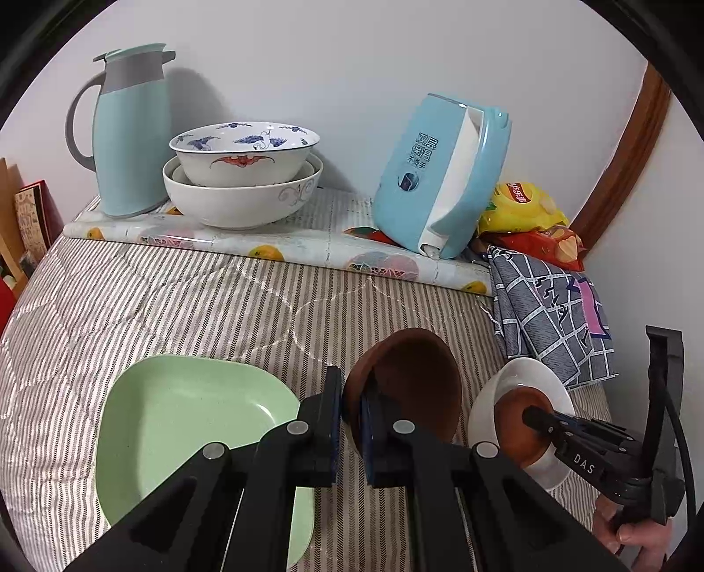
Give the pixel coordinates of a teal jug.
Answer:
[128,132]

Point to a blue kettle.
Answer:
[440, 176]

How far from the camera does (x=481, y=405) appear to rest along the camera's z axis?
0.585ft

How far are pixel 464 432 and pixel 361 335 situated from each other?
133 millimetres

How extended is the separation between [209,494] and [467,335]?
0.934 ft

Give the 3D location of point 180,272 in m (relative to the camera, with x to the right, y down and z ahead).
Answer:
(-0.174, -0.035, 0.240)

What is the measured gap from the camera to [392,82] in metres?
0.278

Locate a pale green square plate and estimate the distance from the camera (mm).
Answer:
(185, 423), 148 mm

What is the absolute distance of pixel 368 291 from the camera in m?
0.282

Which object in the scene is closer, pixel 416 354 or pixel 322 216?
pixel 416 354

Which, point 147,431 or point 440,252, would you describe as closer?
point 147,431

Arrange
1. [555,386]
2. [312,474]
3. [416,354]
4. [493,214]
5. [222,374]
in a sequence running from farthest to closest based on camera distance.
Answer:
1. [493,214]
2. [555,386]
3. [222,374]
4. [416,354]
5. [312,474]

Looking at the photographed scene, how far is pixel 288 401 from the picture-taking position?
15.6 cm

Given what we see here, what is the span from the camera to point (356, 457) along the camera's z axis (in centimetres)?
17.9

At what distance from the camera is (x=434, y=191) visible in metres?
0.266

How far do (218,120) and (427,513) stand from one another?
1.517 ft

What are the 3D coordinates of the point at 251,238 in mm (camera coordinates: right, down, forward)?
(-99, -70, 260)

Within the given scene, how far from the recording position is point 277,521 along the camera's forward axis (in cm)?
4.2

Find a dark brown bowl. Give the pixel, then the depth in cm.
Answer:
(409, 383), 12.9 cm

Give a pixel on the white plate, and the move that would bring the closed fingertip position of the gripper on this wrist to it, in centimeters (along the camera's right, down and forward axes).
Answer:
[526, 374], offset (16.4, 2.8, 7.4)

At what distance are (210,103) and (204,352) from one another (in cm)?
35.5

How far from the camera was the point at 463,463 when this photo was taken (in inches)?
2.48
